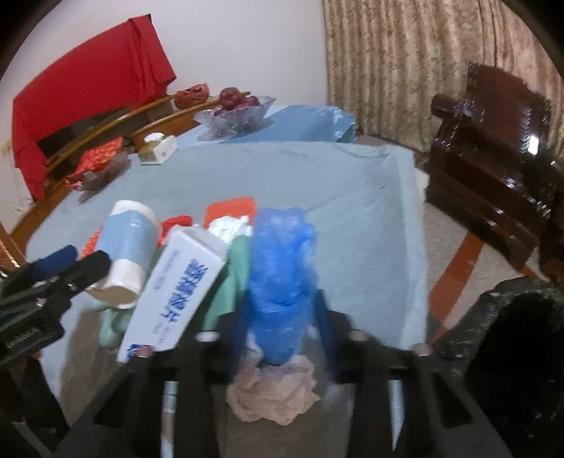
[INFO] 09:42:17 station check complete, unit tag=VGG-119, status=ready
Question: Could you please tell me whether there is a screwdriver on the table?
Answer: No, there is no screwdriver on the table.

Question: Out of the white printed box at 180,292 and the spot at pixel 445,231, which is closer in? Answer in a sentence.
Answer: That would be the white printed box at 180,292.

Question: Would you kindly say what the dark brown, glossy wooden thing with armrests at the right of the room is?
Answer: It is a wooden armchair.

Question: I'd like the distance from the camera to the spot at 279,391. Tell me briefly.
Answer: Roughly 4.1 inches from the viewpoint.

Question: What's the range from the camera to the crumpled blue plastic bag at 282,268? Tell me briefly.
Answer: 4.3 inches or so.

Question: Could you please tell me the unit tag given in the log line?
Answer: VGG-119

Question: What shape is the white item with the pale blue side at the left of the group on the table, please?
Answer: Roughly cylindrical

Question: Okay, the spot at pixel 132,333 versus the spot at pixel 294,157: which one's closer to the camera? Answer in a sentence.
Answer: That's the spot at pixel 132,333.

